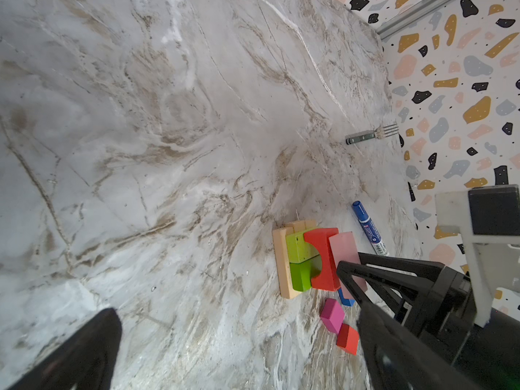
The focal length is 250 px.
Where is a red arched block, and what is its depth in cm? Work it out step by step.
Pixel: (326, 282)
Opposite edges: (320, 228), (322, 289)
Size in pixels = sqrt((322 - 320)**2 + (289 - 228)**2) = 61 px
Actual size ~ 6.4 cm
Depth = focal length * actual size / size in pixels = 250 * 6.4 / 61 = 26.2 cm
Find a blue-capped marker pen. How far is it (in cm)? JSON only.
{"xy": [365, 221], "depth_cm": 43.8}
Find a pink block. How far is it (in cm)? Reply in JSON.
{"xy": [331, 314], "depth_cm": 33.3}
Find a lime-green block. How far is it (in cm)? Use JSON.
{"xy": [300, 250], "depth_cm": 28.7}
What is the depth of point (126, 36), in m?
0.222
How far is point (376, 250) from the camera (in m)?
0.465
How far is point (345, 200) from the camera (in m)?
0.429
